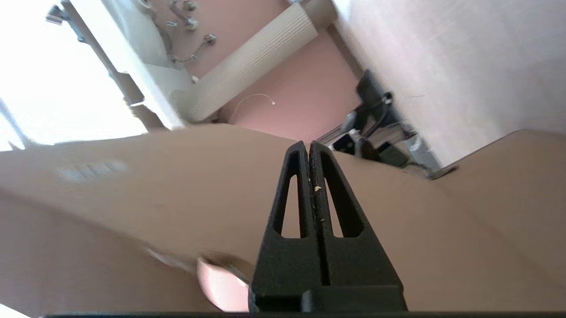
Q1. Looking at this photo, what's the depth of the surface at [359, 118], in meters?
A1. 1.27

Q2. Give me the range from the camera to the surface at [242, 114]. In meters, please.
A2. 1.43

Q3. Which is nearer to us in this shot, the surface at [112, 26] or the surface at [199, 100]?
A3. surface at [112, 26]

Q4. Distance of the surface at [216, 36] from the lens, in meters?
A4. 1.41

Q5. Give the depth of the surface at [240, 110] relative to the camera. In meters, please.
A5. 1.43

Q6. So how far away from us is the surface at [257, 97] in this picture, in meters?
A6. 1.40

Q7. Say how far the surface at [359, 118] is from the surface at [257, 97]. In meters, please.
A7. 0.50

